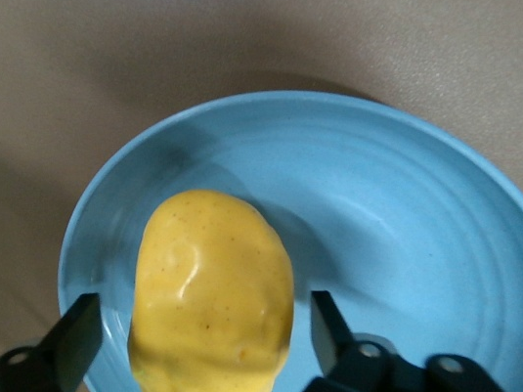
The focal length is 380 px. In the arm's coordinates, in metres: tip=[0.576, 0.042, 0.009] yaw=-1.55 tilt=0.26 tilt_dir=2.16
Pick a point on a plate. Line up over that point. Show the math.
Plate: at (385, 223)
Spot straight below the gripper: (206, 304)
Gap right in the picture ≈ 0.070 m
Gap up in the picture ≈ 0.042 m
Picture right, in the arm's axes = (cos(yaw), sin(yaw)) = (cos(-1.55), sin(-1.55)) = (0.021, -1.000)
Picture up, in the arm's axes = (-sin(yaw), cos(yaw)) = (1.000, 0.021)
Move = gap right × picture right + gap up × picture up = 0.070 × (0.021, -1.000) + 0.042 × (1.000, 0.021) = (0.043, -0.069) m
New position = tip + move = (0.576, 0.042) + (0.043, -0.069) = (0.619, -0.027) m
Length of the move = √(0.043² + (-0.069)²) = 0.081 m
Lined up before moving (within 0.02 m)? 0.081 ≥ 0.02, so no
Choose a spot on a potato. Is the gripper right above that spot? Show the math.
Potato: at (209, 298)
Spot straight below the gripper: (206, 304)
Gap right in the picture ≈ 0.013 m
Gap up in the picture ≈ 0.032 m
Picture right, in the arm's axes = (cos(yaw), sin(yaw)) = (cos(-1.55), sin(-1.55)) = (0.021, -1.000)
Picture up, in the arm's axes = (-sin(yaw), cos(yaw)) = (1.000, 0.021)
Move = gap right × picture right + gap up × picture up = 0.013 × (0.021, -1.000) + 0.032 × (1.000, 0.021) = (0.032, -0.012) m
New position = tip + move = (0.576, 0.042) + (0.032, -0.012) = (0.608, 0.030) m
Length of the move = √(0.032² + (-0.012)²) = 0.034 m
Lined up (within 0.02 m)? 0.034 ≥ 0.02, so no
